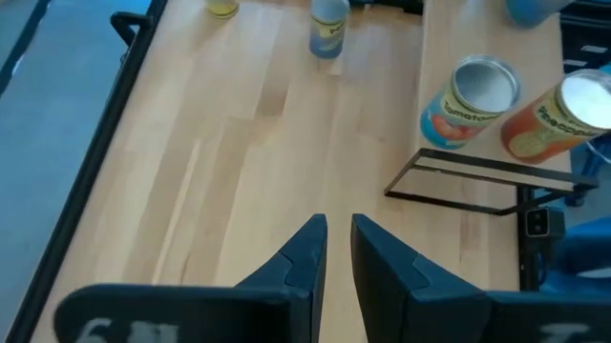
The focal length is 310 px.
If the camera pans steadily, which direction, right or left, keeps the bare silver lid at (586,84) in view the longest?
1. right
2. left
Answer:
1
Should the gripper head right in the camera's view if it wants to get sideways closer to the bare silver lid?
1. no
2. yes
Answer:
2
